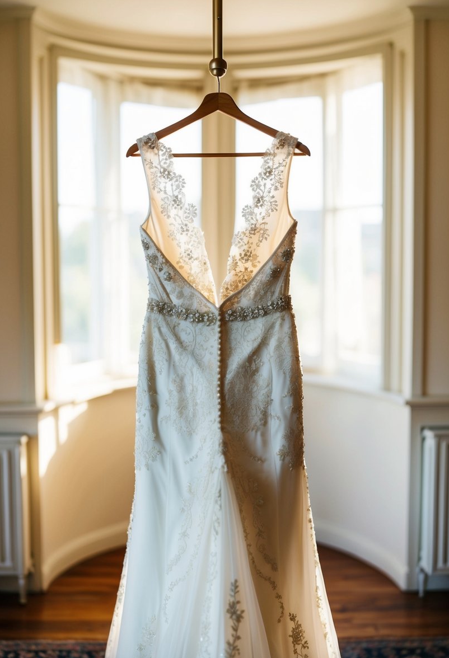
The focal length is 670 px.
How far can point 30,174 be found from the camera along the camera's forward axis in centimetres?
295

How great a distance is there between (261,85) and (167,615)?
272 cm

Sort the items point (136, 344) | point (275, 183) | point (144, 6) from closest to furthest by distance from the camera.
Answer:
point (275, 183) → point (144, 6) → point (136, 344)

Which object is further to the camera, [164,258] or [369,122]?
[369,122]

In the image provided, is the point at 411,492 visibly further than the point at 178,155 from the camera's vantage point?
Yes

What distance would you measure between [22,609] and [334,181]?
99.2 inches

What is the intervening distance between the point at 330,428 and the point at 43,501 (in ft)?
4.92

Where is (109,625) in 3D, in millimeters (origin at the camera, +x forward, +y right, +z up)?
(2762, -472, -1218)

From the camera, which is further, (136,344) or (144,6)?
(136,344)

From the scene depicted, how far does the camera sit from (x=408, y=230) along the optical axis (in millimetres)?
3045

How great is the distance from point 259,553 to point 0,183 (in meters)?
1.98

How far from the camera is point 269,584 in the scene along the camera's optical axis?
1924 mm

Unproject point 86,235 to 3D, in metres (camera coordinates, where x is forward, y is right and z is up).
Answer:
(3.47, -0.71, 0.48)

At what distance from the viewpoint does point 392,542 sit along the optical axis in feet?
10.7

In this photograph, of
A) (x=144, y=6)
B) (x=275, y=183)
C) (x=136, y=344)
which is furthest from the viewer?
(x=136, y=344)

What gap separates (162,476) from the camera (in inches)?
78.9

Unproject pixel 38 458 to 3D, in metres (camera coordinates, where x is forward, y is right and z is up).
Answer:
(3.02, -0.83, -0.58)

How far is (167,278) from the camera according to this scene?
6.48ft

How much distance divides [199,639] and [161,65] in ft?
8.90

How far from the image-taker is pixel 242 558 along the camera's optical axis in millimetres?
1796

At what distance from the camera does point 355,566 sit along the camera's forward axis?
11.1 feet

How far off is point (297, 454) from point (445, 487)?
132cm

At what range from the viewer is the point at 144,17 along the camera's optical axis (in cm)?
303
